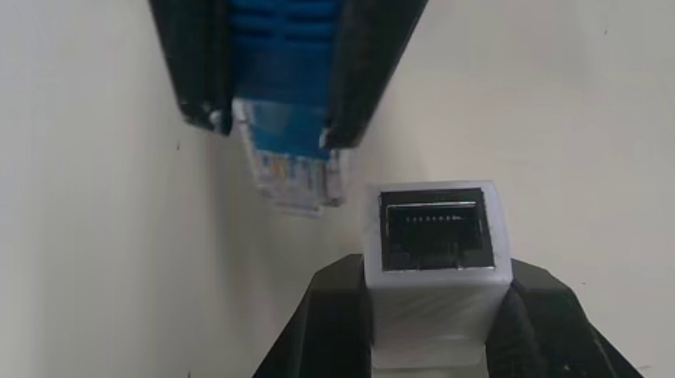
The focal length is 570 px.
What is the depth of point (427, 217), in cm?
8.4
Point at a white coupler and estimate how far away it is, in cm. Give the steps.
Position in the image: (435, 260)
Opposite edges: (366, 277), (511, 272)
Size in pixels = sqrt((511 - 366)**2 + (277 - 272)**2) = 145 px
Real size ~ 2.0 cm
Distance = focal length * real size / size in pixels = 570 * 2.0 / 145 = 7.9 cm
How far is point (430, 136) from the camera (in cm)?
12.7
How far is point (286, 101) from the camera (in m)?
0.06
